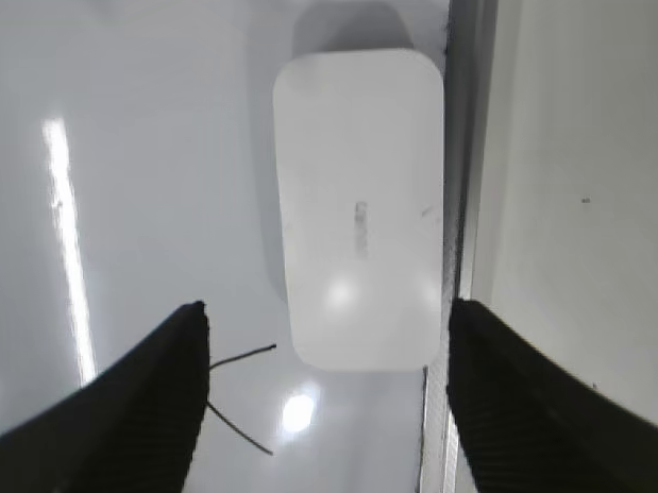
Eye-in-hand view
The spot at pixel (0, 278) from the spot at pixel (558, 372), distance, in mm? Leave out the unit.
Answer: 251
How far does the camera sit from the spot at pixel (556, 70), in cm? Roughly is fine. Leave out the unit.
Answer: 20
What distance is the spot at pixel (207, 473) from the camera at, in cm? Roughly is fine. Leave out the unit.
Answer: 27
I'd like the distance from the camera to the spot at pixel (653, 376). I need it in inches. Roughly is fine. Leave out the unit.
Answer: 9
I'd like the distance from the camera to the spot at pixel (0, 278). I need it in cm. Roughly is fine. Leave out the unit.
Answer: 25
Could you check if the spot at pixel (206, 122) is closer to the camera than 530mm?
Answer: Yes.
